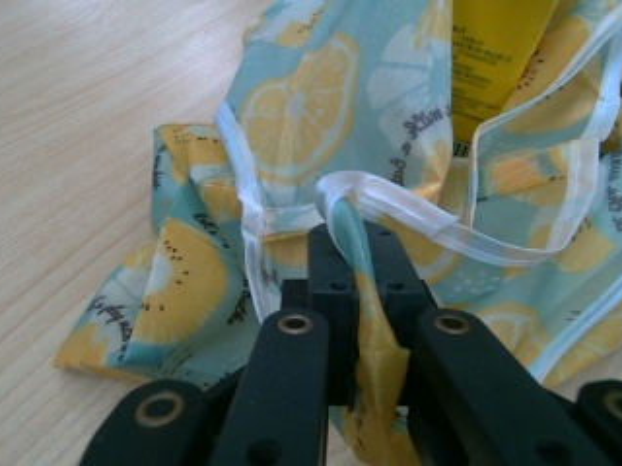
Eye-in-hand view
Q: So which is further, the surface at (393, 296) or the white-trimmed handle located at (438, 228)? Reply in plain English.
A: The white-trimmed handle located at (438, 228), I'd say.
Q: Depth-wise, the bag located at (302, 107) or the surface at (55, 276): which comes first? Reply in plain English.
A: The bag located at (302, 107) is the nearer one.
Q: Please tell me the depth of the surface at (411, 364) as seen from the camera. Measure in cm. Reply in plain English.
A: 7.7 cm, roughly.
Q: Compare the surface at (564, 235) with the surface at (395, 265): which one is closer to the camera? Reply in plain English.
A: It looks like the surface at (395, 265) is nearer.
